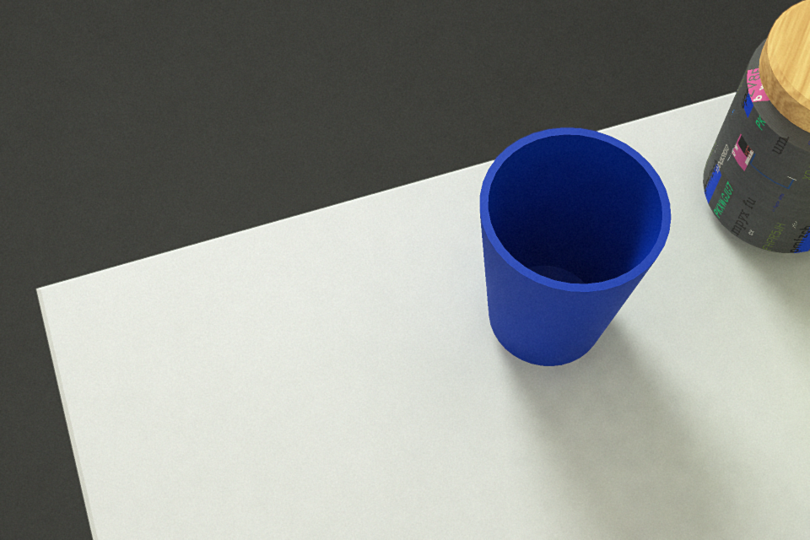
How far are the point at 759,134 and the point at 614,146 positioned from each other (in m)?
0.062

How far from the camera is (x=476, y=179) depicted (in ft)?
1.709

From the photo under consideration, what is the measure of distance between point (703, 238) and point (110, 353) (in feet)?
0.812

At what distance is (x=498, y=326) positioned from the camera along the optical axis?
1.541ft

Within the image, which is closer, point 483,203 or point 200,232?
point 483,203

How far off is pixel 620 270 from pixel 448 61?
101.0cm

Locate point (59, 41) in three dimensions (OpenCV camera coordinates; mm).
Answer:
(-410, -271, 1440)

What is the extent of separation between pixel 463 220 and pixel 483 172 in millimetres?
26

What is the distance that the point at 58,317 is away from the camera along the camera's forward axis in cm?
48.6

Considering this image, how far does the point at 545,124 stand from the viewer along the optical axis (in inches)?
55.02

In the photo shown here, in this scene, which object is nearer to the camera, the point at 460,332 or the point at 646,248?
the point at 646,248

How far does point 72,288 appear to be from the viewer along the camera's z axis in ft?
1.614

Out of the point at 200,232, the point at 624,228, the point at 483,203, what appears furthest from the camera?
the point at 200,232

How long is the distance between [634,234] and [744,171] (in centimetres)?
6.1

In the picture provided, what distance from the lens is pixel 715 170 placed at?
496mm

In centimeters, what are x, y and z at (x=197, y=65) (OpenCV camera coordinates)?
(-24.5, -24.1, 142.8)

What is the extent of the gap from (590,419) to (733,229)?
103 millimetres

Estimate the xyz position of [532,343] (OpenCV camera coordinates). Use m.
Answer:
(0.048, 0.028, 0.459)

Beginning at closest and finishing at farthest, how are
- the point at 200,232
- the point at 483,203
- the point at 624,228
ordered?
the point at 483,203 → the point at 624,228 → the point at 200,232

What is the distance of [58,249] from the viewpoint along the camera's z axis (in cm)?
130.7

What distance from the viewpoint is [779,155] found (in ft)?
1.475

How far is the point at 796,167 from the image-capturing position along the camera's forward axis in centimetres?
44.9
